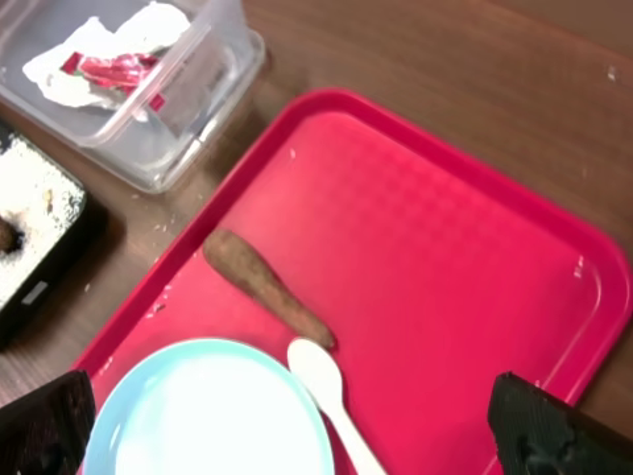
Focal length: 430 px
[request] Estimate the camera's range to the spot at pixel 282,215. (Unit: centimeters)
[reply] 36.0
[request] What distance is there between the spot at pixel 282,300 and the spot at pixel 470,438 (centimeters)?
[reply] 16.0
[request] How far into the scene is the spot at pixel 44,364, counting from the camera (centimeters)?
[reply] 35.2
[request] Tell me if the spot at pixel 282,300 is farther away than the spot at pixel 156,209. Answer yes or no.
[reply] no
[request] In this photo, does the spot at pixel 470,438 lie less than 10 centimeters from the point the shot was taken from? Answer yes or no.
[reply] no
[request] Give me the direct distance from the spot at pixel 368,261 to the spot at pixel 156,209. (Unit: centimeters)
[reply] 19.5
[request] How far is the spot at pixel 220,77 from where the picture was taken (centimeters)?
[reply] 36.3
[request] The spot at pixel 368,261 — depth (centimeters)?
[reply] 34.0
